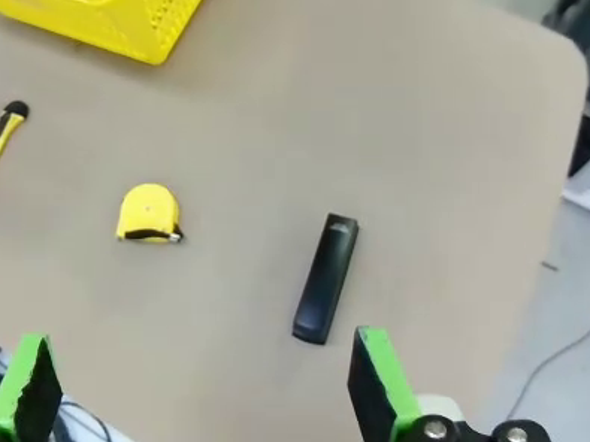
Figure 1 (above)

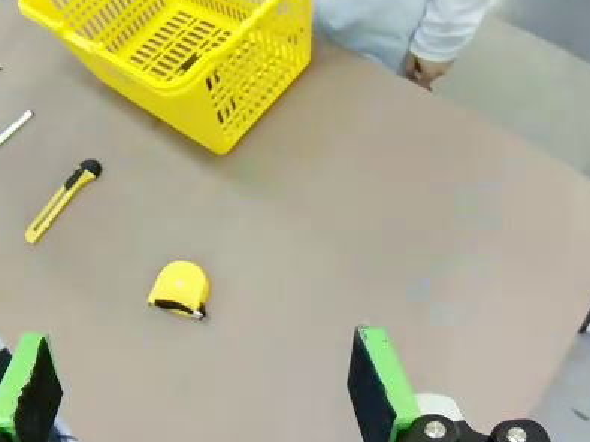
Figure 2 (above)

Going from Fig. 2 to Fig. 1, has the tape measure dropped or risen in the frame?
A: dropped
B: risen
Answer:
B
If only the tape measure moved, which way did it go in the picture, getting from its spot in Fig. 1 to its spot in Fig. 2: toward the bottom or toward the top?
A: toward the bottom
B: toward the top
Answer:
A
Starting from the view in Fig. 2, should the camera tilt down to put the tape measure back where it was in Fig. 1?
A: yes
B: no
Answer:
A
